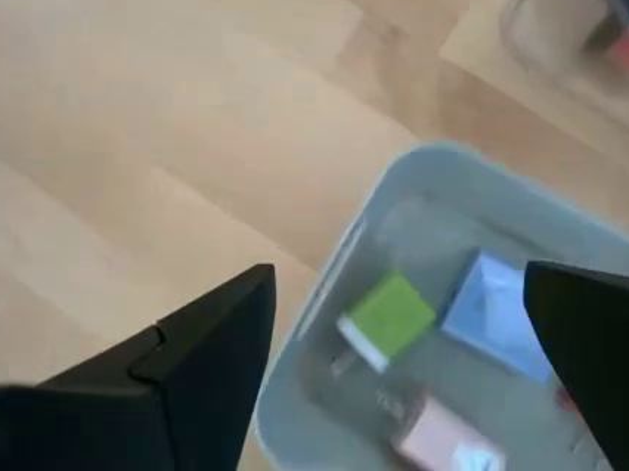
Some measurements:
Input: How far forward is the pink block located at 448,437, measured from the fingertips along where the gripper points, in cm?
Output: I'd say 6.1 centimetres.
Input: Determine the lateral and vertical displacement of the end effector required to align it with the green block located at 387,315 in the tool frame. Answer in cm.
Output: It's 0.2 centimetres to the right and 7.2 centimetres down in the gripper's frame.
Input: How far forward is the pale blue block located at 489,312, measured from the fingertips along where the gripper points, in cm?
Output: I'd say 10.2 centimetres.
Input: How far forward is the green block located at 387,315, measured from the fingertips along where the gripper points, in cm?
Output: I'd say 9.6 centimetres.
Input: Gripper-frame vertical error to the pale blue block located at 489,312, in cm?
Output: Go 7.4 centimetres down.
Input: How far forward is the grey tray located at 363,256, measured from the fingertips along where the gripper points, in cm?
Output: I'd say 13.8 centimetres.
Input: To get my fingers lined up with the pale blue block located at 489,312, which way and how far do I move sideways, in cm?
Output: That's 5.1 centimetres to the right.
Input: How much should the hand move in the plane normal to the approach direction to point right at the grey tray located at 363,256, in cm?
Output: The in-plane displacement from the gripper axis to the grey tray located at 363,256 amounts to 0.9 centimetres to the left and 6.2 centimetres down.
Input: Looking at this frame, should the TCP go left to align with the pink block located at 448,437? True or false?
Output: false
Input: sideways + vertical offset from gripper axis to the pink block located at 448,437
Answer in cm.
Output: To line the gripper up with the pink block located at 448,437 in its own frame, it should move 2.7 centimetres to the right and 11.1 centimetres down.
